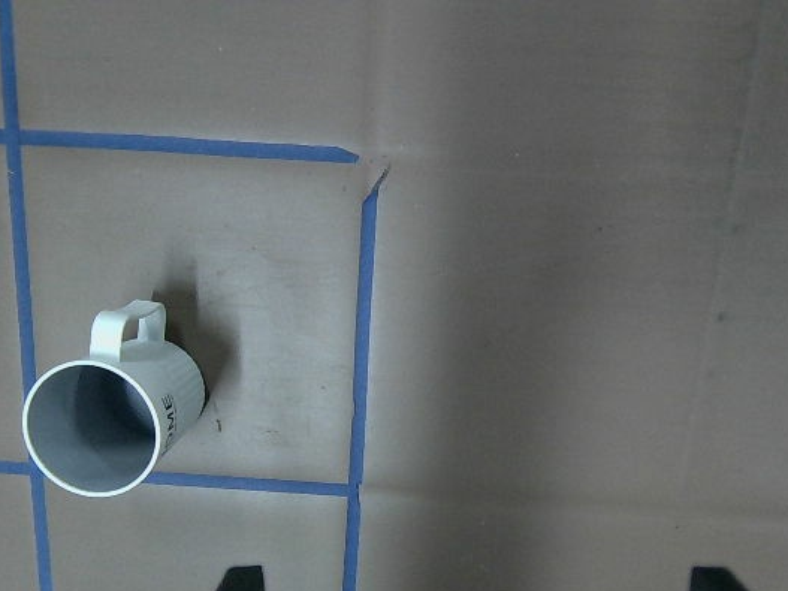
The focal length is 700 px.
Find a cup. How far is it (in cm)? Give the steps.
Location: (103, 415)
Opposite edges: (47, 477), (169, 343)
Span in pixels = sqrt((169 - 47)**2 + (477 - 343)**2) = 181 px
True span ~ 11.4 cm
Depth = focal length * true span / span in pixels = 700 * 11.4 / 181 = 44.1 cm
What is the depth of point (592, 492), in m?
0.515
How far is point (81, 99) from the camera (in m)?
0.453
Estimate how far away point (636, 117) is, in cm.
44.7
